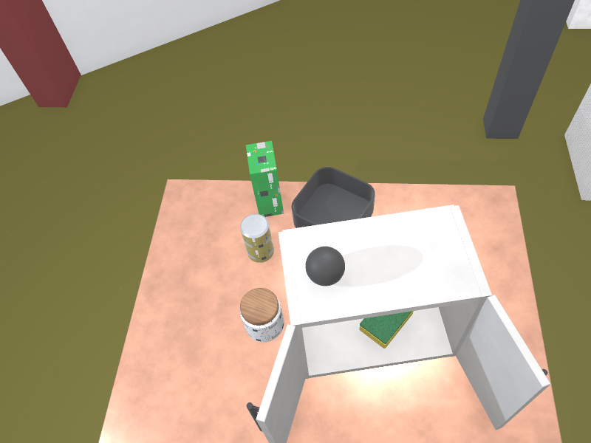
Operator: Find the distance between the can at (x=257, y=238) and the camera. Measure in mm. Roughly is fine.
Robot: 1194 mm
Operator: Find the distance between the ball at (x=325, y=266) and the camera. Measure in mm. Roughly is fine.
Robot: 867 mm
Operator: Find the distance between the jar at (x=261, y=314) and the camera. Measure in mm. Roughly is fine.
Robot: 1102 mm
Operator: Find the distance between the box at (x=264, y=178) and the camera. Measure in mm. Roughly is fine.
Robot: 1234 mm
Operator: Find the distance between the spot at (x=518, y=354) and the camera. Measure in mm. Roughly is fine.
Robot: 842 mm
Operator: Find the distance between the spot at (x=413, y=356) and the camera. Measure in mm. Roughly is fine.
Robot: 1123 mm
